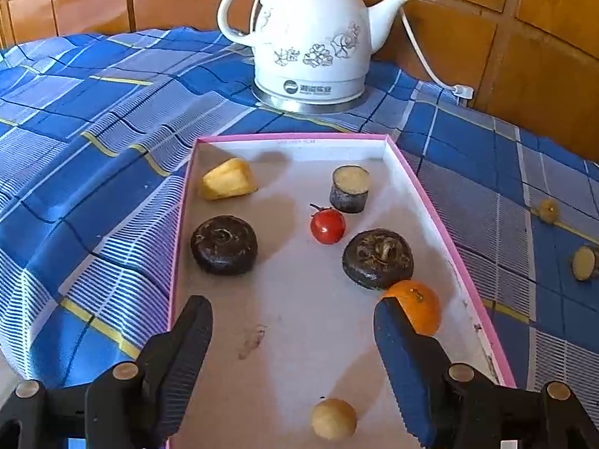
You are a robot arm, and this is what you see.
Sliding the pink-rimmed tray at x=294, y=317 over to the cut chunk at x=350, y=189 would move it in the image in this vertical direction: up.
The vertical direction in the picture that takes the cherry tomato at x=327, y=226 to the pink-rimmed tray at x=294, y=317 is down.
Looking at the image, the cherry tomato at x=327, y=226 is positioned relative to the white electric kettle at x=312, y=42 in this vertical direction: down.
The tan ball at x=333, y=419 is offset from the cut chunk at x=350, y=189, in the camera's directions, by 26 mm to the left, 121 mm down and 125 mm back.
